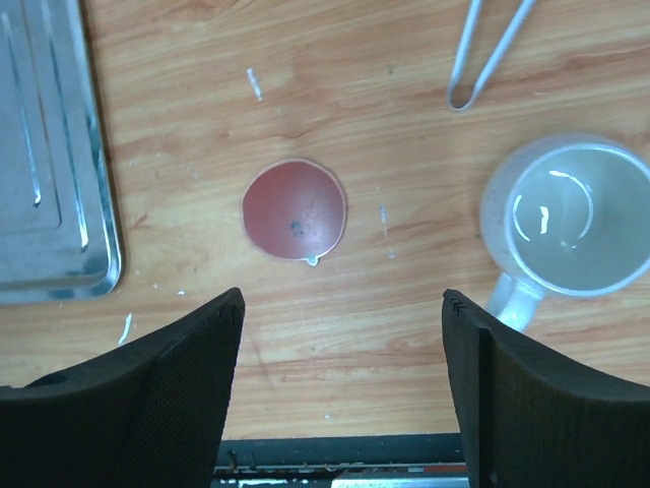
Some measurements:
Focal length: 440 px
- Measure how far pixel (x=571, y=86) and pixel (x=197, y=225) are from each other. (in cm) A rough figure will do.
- 30 cm
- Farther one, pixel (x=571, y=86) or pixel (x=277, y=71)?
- pixel (x=277, y=71)
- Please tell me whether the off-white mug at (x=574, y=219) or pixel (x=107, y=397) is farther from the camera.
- the off-white mug at (x=574, y=219)
